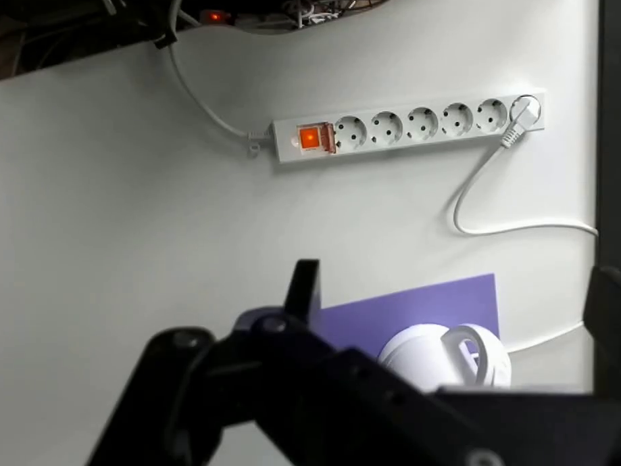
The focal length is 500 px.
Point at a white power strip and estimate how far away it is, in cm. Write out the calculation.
Location: (451, 120)
Endpoints: (408, 105), (413, 146)
Size in pixels = √((413 - 408)² + (146 - 105)²) = 41 px
True size ≈ 4.9 cm
Distance from the camera = focal length × true size / size in pixels = 500 × 4.9 / 41 = 59.8 cm
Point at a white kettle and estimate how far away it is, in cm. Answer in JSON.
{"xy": [424, 355], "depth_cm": 62.6}
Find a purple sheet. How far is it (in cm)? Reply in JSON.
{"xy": [358, 324], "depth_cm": 67.6}
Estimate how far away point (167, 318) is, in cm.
63.1
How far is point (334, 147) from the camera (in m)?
0.575
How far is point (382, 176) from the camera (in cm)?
62.0
